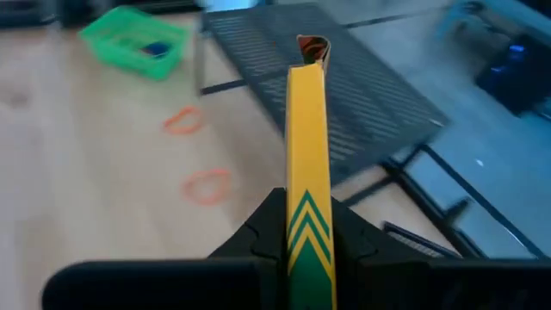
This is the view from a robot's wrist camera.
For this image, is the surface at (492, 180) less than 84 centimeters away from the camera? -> No.
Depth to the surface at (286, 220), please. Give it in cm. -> Approx. 7.5 centimeters.
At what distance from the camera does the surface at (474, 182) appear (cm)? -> Approx. 175.8 centimeters.
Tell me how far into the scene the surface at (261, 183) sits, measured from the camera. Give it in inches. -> Approx. 17.3 inches.
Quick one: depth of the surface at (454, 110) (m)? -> Approx. 2.169 meters.
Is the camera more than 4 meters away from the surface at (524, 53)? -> No.
